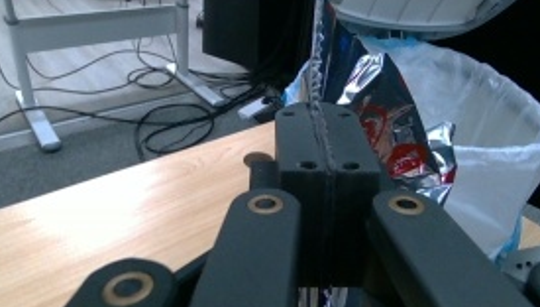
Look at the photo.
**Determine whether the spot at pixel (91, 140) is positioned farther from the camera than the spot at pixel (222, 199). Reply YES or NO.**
YES

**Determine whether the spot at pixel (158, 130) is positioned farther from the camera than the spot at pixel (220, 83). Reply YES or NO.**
NO

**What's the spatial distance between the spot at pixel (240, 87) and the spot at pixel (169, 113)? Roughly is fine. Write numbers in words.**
forty-four centimetres

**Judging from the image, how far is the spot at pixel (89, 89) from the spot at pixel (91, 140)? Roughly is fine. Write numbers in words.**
forty-five centimetres

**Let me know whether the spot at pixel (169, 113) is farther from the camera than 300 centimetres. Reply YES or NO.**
NO

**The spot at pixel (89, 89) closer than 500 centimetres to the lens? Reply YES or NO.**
YES

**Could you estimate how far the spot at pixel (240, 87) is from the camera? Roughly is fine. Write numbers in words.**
two hundred twenty-four centimetres

